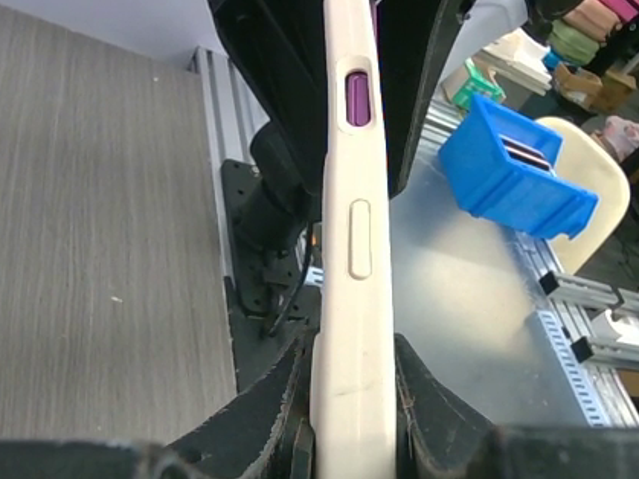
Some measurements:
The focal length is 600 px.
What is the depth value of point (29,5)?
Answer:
0.694 metres.
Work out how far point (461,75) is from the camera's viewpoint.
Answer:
1.091 metres.
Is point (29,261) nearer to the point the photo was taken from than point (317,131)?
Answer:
Nope.
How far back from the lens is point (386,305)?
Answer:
0.097 metres.
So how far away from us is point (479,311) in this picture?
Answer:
0.741 metres.
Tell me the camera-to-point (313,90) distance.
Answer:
0.220 metres.
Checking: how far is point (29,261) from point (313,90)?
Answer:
0.343 metres.
